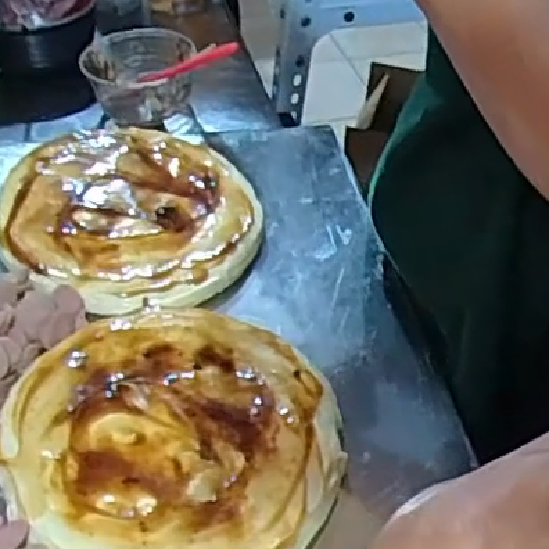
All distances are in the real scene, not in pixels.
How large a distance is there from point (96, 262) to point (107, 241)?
0.019 metres

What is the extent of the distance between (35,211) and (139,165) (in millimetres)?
93

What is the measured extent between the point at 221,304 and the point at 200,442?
0.124 m

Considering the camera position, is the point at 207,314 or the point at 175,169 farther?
the point at 175,169

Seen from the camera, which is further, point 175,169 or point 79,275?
point 175,169

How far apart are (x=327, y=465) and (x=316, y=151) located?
332 mm

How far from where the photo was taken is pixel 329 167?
715 mm

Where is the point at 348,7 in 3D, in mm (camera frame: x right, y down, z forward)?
(81, -293, 904)

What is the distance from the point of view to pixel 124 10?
3.382ft

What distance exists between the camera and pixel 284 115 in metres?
0.927

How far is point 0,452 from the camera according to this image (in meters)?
0.470

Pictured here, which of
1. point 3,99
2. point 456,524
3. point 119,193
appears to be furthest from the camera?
point 3,99

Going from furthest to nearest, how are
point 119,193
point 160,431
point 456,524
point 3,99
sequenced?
point 3,99 > point 119,193 > point 160,431 > point 456,524

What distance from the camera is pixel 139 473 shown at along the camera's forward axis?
0.471 metres

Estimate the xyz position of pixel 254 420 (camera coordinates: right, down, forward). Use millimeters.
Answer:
(-12, 90, 503)

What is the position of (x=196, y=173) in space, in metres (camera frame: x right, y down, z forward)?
(-0.064, -0.082, 0.666)

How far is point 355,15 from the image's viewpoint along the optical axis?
916mm

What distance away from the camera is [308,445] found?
1.589 ft

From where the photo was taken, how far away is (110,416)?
1.616 ft

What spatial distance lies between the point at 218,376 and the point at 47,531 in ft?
0.473

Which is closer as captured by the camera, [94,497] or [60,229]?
[94,497]

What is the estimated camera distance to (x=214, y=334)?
0.546 m

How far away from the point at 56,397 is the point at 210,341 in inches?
4.15
